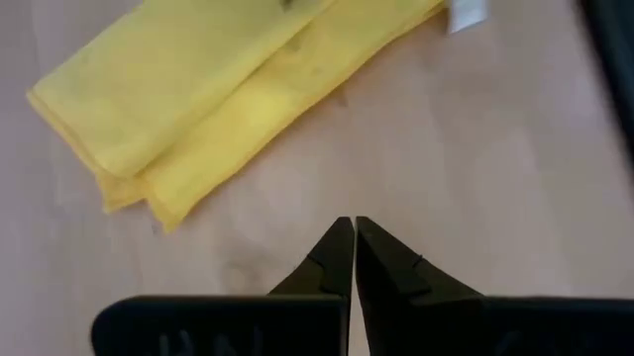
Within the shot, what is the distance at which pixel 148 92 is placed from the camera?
0.187 metres

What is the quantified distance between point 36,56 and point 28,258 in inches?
5.10

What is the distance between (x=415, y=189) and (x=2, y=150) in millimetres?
258

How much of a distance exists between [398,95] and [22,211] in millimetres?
241

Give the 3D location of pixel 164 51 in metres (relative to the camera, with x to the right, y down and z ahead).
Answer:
(-0.091, -0.076, 0.188)

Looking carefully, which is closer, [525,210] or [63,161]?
[525,210]

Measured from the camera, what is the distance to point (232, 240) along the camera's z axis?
18.5cm

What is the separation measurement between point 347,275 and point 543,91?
0.591ft

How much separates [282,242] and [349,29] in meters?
0.128

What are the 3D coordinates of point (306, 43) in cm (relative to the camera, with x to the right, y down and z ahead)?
(-0.7, -7.9, 18.4)

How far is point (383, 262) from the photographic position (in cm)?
7.2

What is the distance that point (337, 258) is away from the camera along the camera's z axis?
7.4cm

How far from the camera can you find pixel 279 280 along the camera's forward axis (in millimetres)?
181

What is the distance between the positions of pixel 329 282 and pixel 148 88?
0.178 m

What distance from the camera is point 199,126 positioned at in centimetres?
18.6

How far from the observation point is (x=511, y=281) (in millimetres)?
171

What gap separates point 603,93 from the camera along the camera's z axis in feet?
0.581

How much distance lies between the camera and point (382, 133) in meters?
0.184

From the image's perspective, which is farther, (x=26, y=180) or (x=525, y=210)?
(x=26, y=180)

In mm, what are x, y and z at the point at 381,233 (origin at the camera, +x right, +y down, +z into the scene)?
(17, 15, 90)
